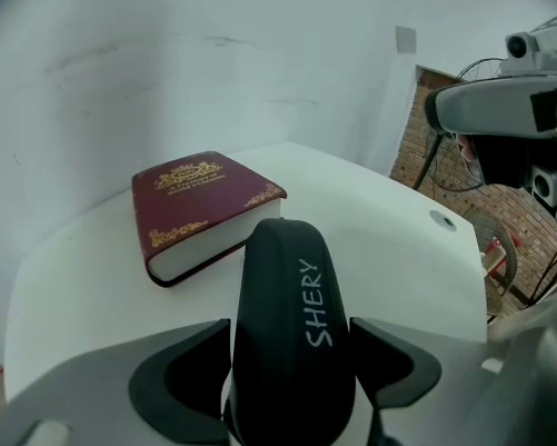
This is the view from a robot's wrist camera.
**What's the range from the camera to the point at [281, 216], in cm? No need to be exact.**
23 centimeters.

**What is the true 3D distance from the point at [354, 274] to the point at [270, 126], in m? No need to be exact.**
0.49 meters.

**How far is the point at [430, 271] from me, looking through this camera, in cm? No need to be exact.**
16 centimeters.

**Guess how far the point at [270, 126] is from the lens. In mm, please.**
485 millimeters.

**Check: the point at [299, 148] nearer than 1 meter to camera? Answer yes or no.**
Yes.

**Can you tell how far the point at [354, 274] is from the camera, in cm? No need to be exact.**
16 centimeters.

